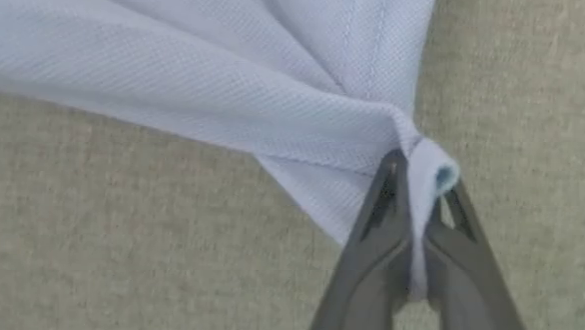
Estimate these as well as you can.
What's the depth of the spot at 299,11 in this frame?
13.3 centimetres.
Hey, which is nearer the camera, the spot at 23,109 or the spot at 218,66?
The spot at 218,66.
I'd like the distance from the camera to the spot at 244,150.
13.3 centimetres.
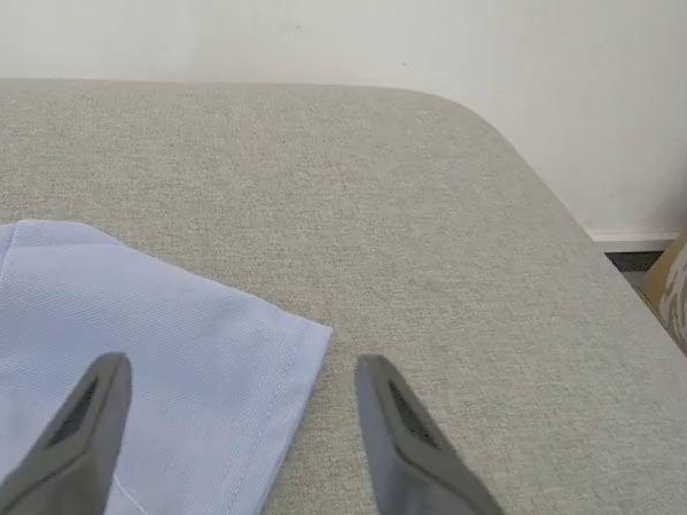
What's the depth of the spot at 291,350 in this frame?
22.4 centimetres.
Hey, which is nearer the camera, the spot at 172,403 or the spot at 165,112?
The spot at 172,403.
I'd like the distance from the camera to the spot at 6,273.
18.5 centimetres.
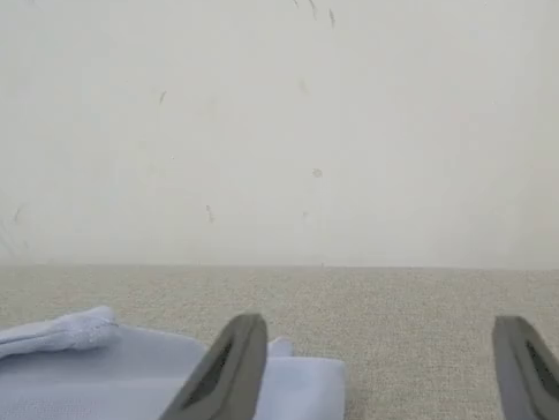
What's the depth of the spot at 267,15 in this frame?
56.3 centimetres.
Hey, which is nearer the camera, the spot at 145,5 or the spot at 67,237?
The spot at 145,5.
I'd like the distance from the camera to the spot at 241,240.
66.7 centimetres.
